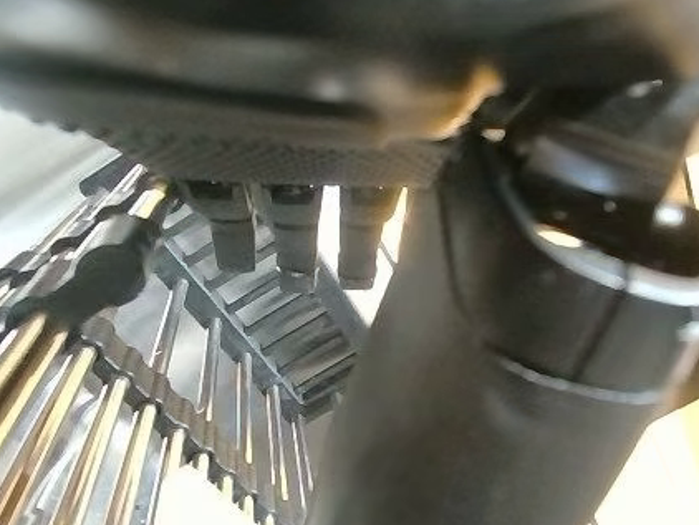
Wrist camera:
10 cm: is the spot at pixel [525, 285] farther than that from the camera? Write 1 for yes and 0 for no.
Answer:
0
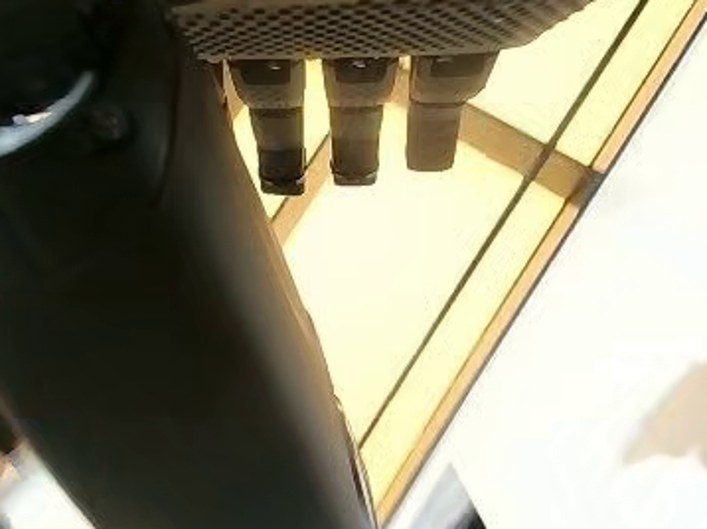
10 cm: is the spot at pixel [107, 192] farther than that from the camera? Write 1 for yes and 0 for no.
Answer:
0
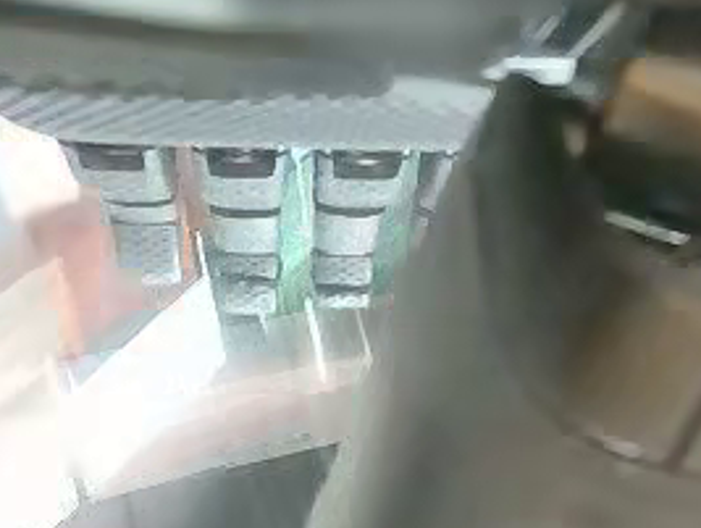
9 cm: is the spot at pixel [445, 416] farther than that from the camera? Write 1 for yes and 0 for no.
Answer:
0
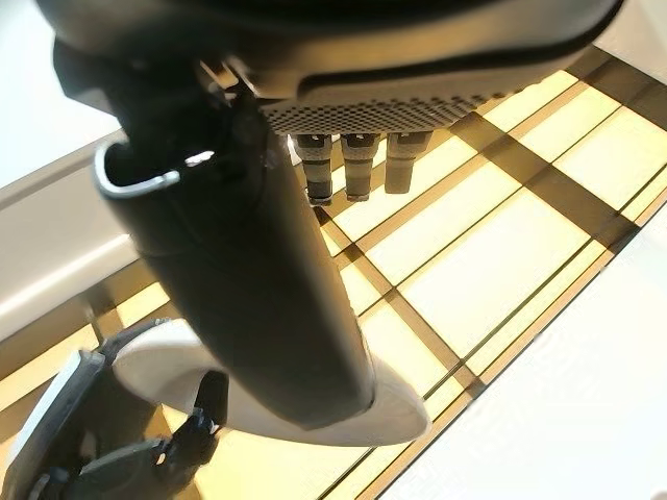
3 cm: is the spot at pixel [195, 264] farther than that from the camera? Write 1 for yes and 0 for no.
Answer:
1
